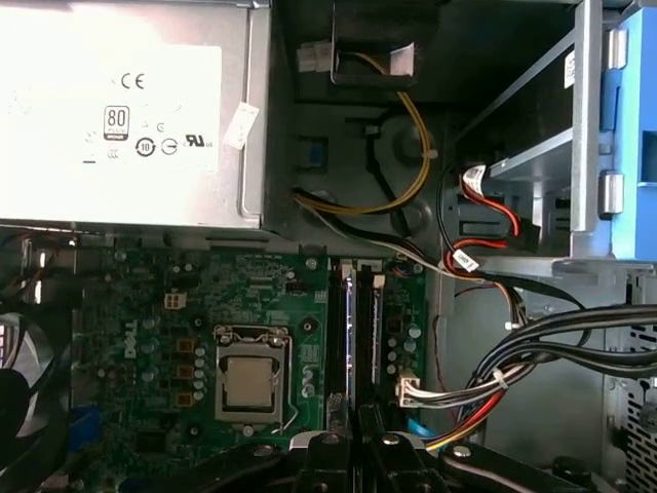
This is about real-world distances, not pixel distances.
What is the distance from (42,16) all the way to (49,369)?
17.4 centimetres

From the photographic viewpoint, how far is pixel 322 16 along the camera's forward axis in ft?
0.518

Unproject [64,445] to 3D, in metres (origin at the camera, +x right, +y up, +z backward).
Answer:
(-0.146, -0.107, -0.223)

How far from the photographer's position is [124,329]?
0.278m

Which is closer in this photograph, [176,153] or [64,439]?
[176,153]

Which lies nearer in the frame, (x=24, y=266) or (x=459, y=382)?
(x=24, y=266)

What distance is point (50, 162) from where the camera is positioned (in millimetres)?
138

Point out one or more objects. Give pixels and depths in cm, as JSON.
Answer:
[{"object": "power supply", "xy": [123, 112], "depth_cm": 13.8}, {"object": "motherboard", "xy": [144, 299], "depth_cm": 27.8}]

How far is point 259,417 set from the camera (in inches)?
10.77

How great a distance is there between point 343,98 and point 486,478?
0.247 meters

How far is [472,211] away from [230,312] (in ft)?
0.600

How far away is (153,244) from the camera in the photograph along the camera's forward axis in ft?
0.939

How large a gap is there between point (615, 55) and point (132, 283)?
285 millimetres

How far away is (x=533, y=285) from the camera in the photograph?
215 millimetres

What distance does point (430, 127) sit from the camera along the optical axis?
287 mm

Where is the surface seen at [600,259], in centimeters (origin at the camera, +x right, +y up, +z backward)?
(9.2, -0.2, -13.6)

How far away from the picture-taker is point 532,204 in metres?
0.287
